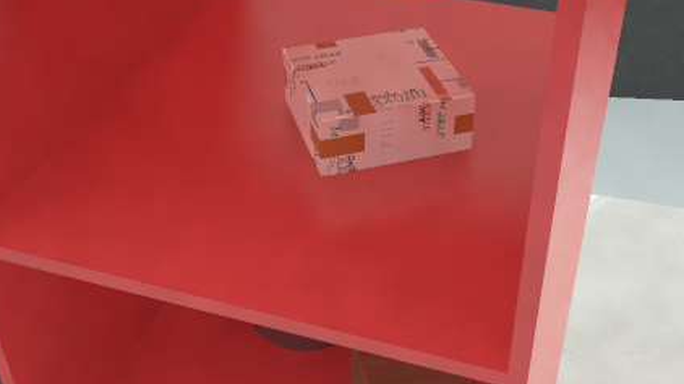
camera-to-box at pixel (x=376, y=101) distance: 0.47 m
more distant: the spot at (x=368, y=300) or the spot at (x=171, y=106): the spot at (x=171, y=106)
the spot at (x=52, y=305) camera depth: 0.53 m
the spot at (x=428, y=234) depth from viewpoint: 0.45 m
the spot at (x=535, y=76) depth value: 0.56 m
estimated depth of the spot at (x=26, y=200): 0.47 m
